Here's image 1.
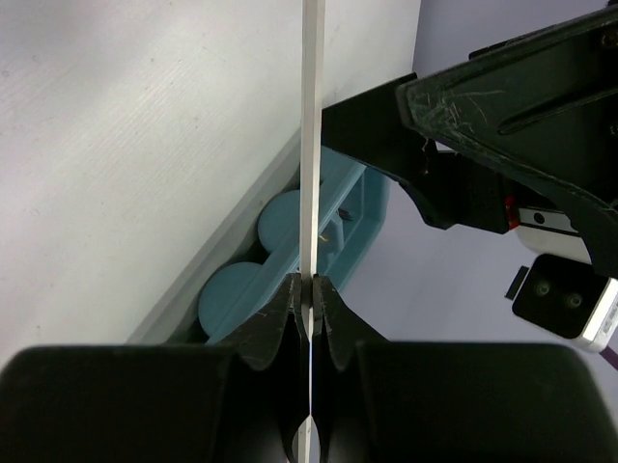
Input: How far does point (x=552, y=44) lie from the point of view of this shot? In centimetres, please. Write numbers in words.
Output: twelve centimetres
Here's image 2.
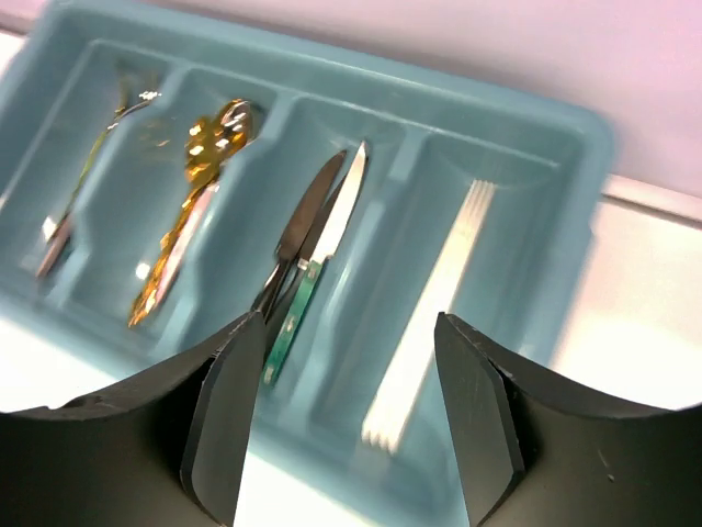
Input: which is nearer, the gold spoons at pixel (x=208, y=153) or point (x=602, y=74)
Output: point (x=602, y=74)
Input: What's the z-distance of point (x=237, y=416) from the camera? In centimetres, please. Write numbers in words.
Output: twelve centimetres
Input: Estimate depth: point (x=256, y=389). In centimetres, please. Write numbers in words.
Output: fourteen centimetres
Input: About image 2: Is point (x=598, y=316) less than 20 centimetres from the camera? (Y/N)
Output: N
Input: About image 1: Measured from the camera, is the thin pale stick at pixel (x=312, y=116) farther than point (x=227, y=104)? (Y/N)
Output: N
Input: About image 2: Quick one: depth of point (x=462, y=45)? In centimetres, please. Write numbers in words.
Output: thirty centimetres
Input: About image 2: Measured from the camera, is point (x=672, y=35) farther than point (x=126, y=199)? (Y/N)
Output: N
